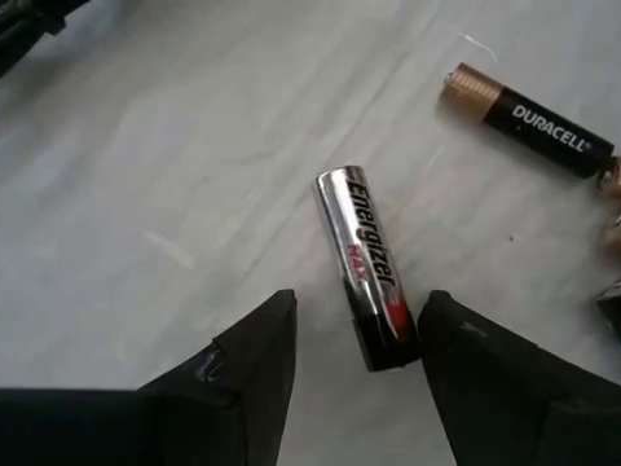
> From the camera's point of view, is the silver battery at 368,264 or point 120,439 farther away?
The silver battery at 368,264.
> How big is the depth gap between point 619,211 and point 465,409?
About 32 millimeters.
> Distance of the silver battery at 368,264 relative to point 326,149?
About 37 millimeters.
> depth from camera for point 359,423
About 112 millimeters.
